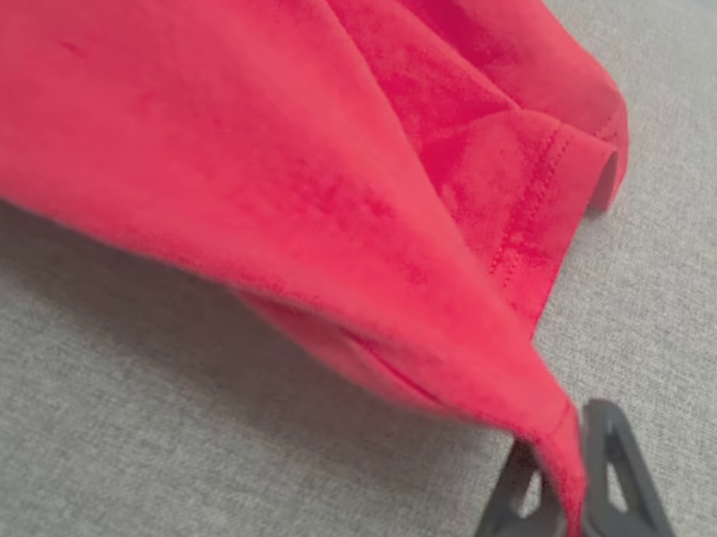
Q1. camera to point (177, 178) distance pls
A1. 0.145 meters.

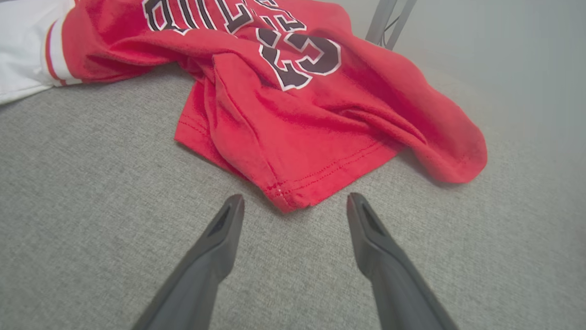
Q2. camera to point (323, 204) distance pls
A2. 0.144 meters.

